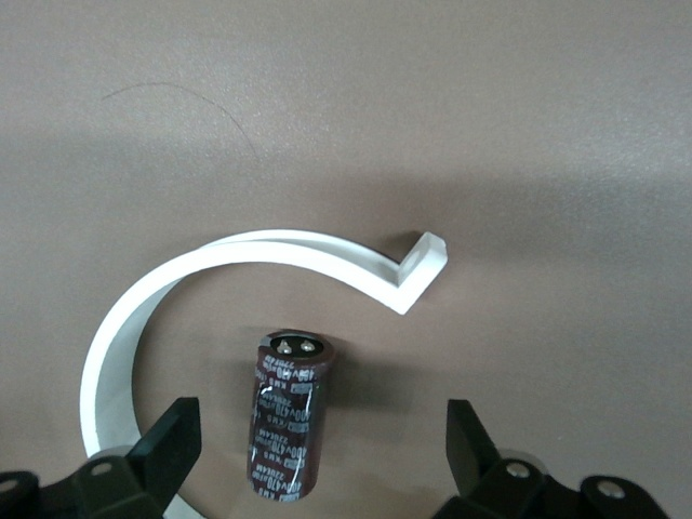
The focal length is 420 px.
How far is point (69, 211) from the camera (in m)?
0.17
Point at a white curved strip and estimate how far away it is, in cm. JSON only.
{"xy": [393, 283], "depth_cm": 14.3}
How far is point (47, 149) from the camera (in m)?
0.17
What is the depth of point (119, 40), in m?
0.16
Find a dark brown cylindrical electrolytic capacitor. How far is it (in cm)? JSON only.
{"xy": [294, 359], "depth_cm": 15.2}
